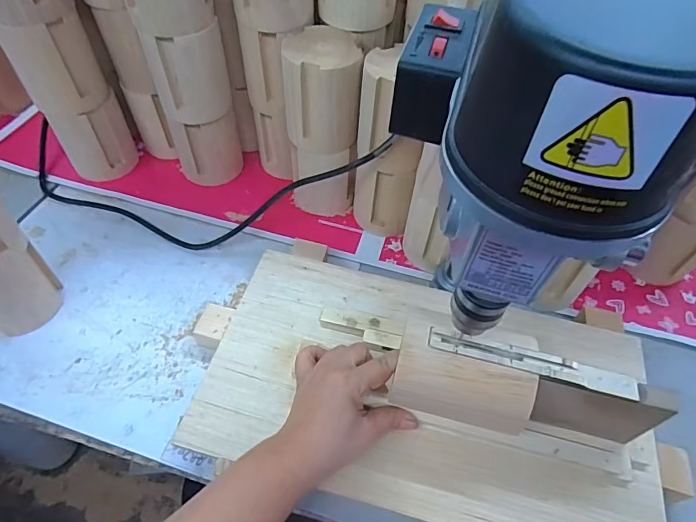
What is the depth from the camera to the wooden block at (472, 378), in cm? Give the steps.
Opposite edges: (398, 356), (537, 392)
Physical span parallel to the image plane ≈ 10.8 cm
Span in pixels = √((537 − 398)² + (392 − 356)²) = 144 px
Focal length ≈ 450 px
Distance from the camera = focal length × physical span / span in pixels = 450 × 10.8 / 144 = 33.8 cm
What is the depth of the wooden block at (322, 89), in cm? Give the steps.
Opposite edges: (323, 25), (323, 154)
Physical span parallel to the image plane ≈ 13.4 cm
Span in pixels = 154 − 25 = 129 px
Distance from the camera = focal length × physical span / span in pixels = 450 × 13.4 / 129 = 46.7 cm
